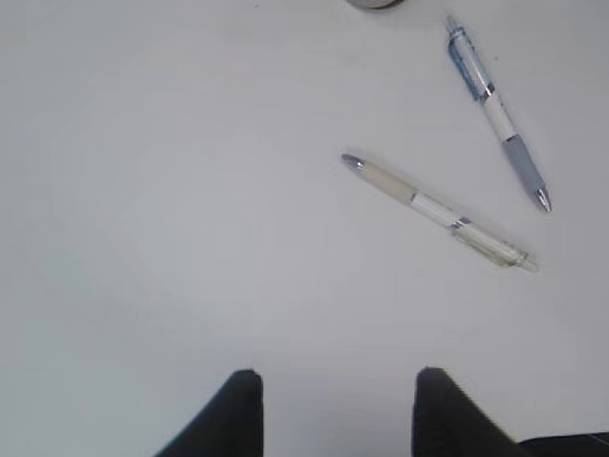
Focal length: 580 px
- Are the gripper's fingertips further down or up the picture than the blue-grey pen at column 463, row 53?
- Down
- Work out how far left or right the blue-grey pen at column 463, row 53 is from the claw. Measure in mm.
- Right 86 mm
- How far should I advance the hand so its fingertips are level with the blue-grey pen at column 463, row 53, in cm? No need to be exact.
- 31 cm
